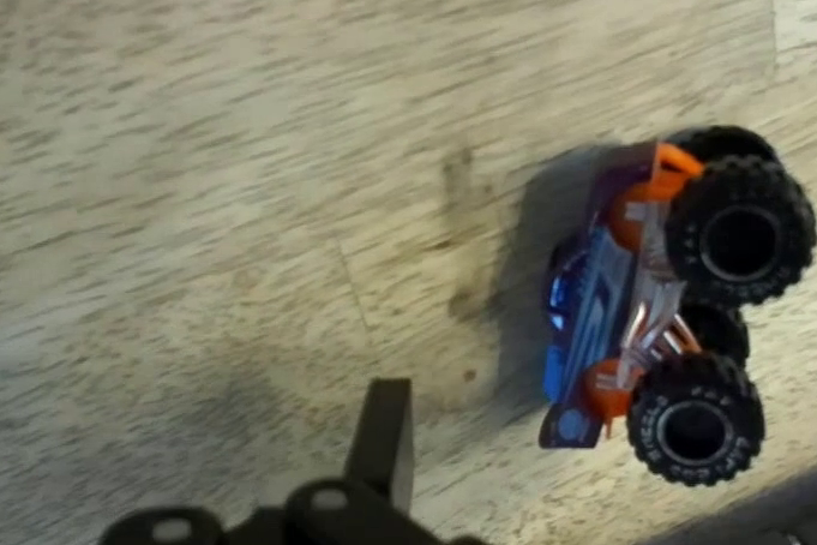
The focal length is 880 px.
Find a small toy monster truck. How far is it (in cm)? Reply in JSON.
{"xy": [690, 247], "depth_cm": 16.0}
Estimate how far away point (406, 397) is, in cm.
14.7
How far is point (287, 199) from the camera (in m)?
0.17
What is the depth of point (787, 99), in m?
0.21
